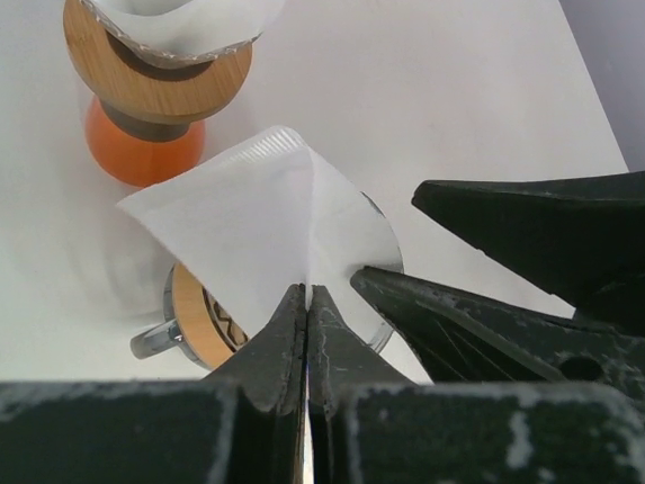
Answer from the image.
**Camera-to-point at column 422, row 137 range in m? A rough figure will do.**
0.50 m

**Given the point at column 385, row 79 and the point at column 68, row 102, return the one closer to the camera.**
the point at column 68, row 102

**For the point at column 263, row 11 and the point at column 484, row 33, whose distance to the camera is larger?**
the point at column 484, row 33

